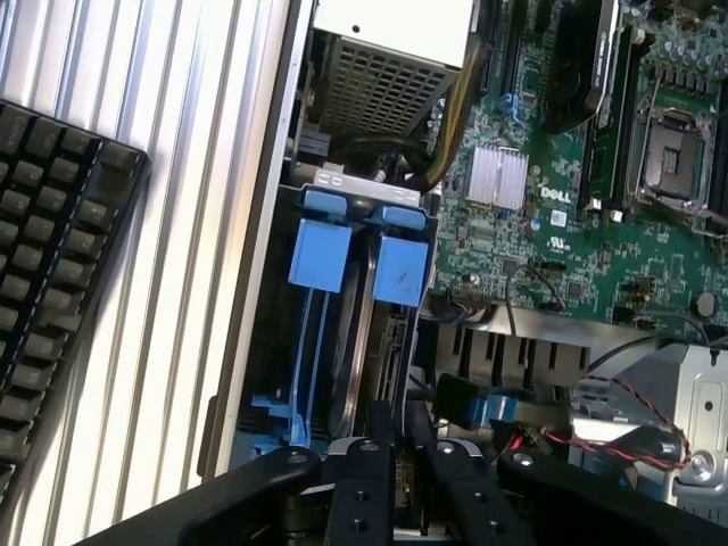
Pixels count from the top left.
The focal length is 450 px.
**Is it the case that point (304, 428) is closer to the camera than point (529, 221)? True or false?**
True.

**What is the depth value of the disk near (358, 340)? Round it.**
19 cm.

**Camera distance of point (296, 233)? Round it.**
18 cm.

**Find the distance between point (36, 238) and the camera. Round it.**
27 cm.

**What's the z-distance of point (23, 486) from the camera? Round it.**
29 cm.

**Looking at this photo, is point (309, 262) farther from the camera than point (711, 159)? True or false?**
False.

